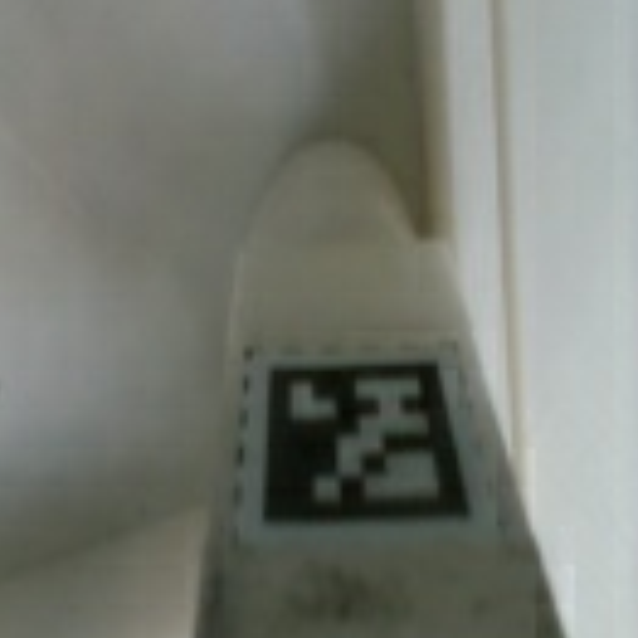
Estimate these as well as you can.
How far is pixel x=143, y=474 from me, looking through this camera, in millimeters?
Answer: 148 mm
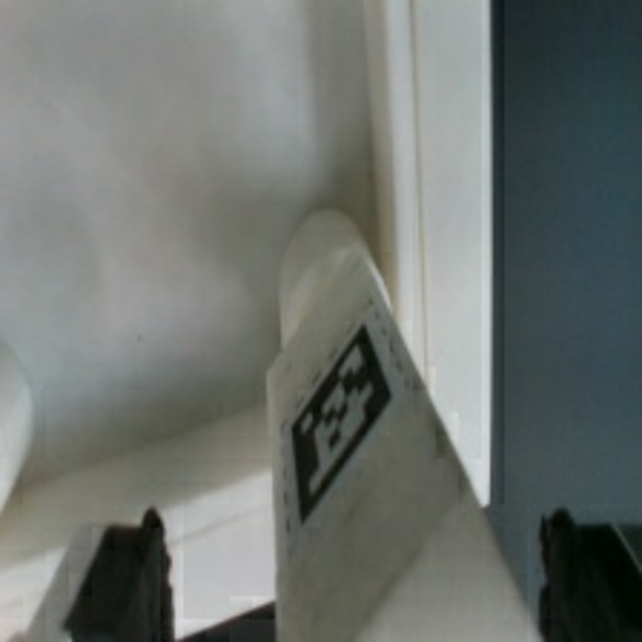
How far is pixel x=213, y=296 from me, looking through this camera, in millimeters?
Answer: 151 mm
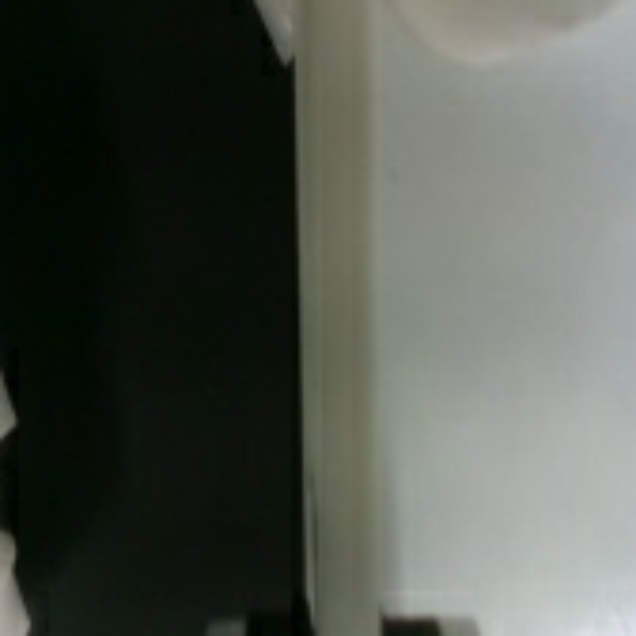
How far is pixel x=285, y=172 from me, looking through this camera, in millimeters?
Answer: 150 mm
